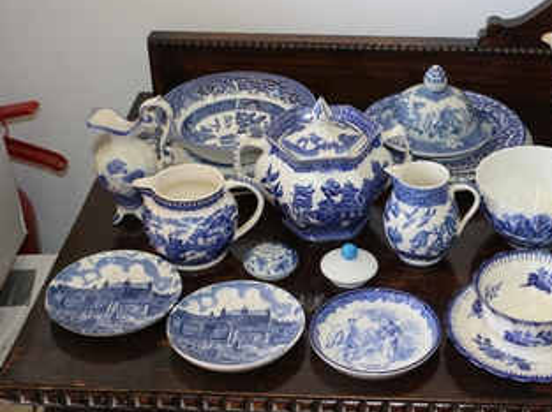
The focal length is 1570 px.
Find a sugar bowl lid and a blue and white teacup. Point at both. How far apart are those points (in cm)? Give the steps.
Sugar bowl lid: at (323, 132), depth ~ 153.0 cm
Blue and white teacup: at (538, 300), depth ~ 150.3 cm
Difference across the image ~ 26.2 cm
Depth difference = 153.0 - 150.3 = 2.7 cm
Straight-line distance = sqrt(difference across the image**2 + depth difference**2) = sqrt(26.2**2 + 2.7**2) = 26.3 cm
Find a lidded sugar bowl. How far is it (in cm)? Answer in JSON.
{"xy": [321, 168], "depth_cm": 151.6}
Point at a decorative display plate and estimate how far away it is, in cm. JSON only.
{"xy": [508, 361], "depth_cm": 142.5}
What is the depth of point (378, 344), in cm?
144.7
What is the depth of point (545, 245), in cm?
153.8
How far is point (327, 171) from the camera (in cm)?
151.7
